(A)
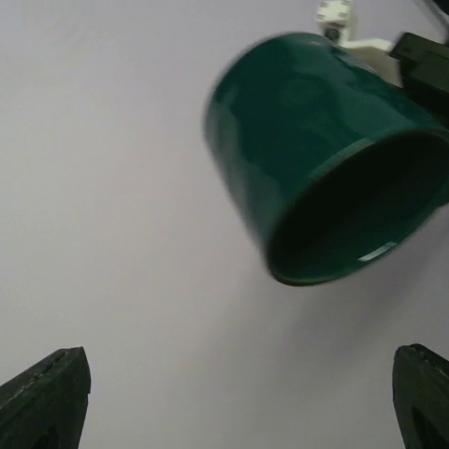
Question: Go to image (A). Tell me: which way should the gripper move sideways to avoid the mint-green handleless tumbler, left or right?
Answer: left

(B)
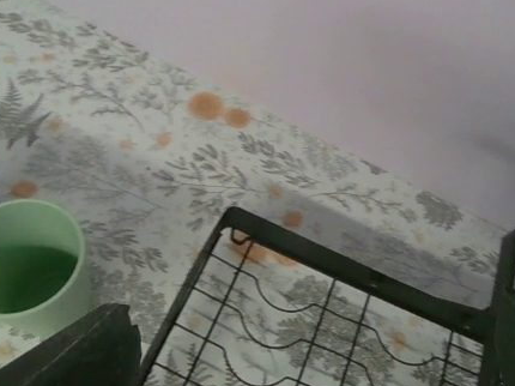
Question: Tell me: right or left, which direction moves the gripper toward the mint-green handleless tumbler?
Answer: left

